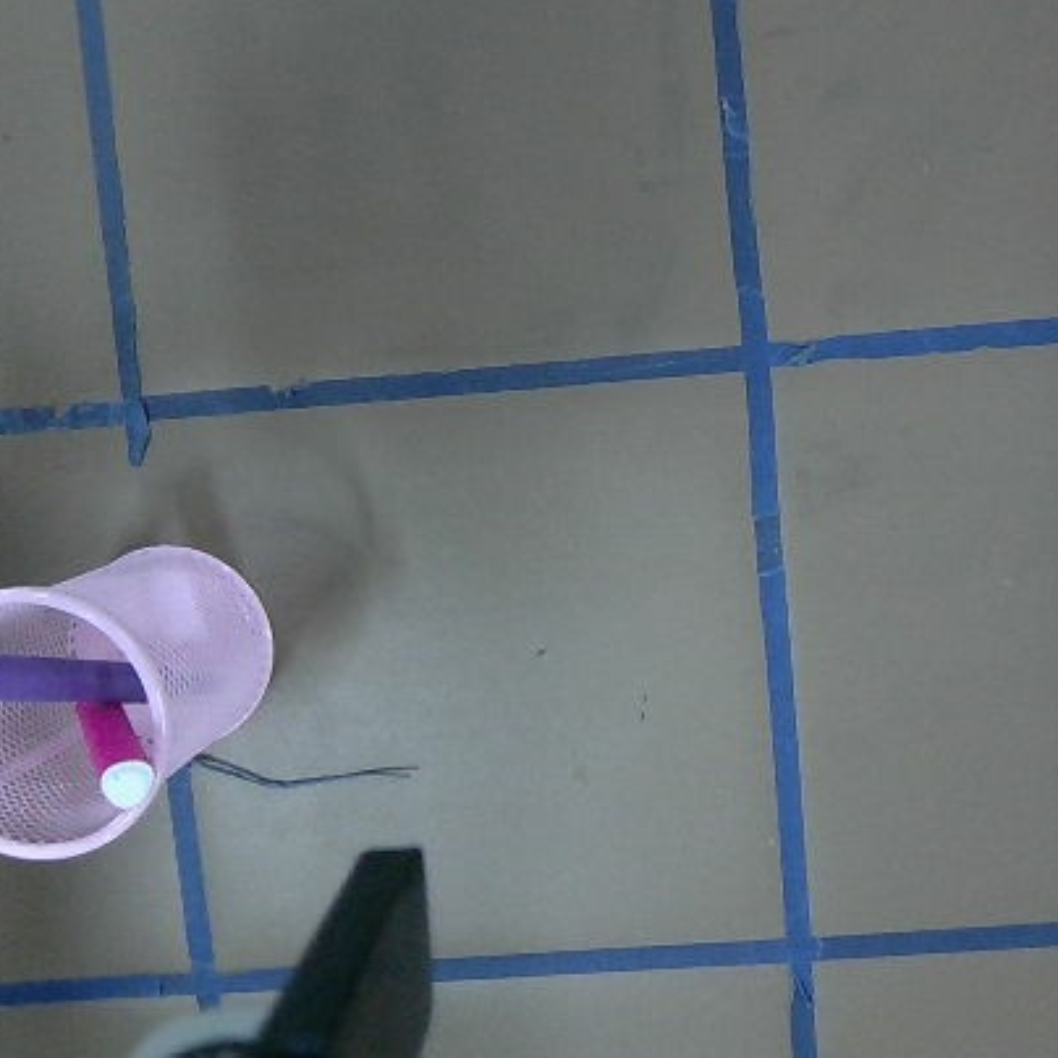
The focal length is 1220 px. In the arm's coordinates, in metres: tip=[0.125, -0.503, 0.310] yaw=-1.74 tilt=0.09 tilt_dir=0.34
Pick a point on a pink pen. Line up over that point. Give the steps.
Pink pen: pixel (113, 750)
Where the gripper would land: (769, 551)
Gap right in the picture ≈ -0.214 m
Gap up in the picture ≈ -0.050 m
Picture right, in the arm's axes = (cos(yaw), sin(yaw)) = (cos(-1.74), sin(-1.74)) = (-0.168, -0.986)
Picture up, in the arm's axes = (-sin(yaw), cos(yaw)) = (0.986, -0.168)
Move = gap right × picture right + gap up × picture up = -0.214 × (-0.168, -0.986) + (-0.050) × (0.986, -0.168) = (-0.013, 0.219) m
New position = tip + move = (0.125, -0.503) + (-0.013, 0.219) = (0.112, -0.284) m
Distance to move = √((-0.013)² + 0.219²) = 0.219 m
Lined up already (within 0.02 m)? 0.219 ≥ 0.02, so no
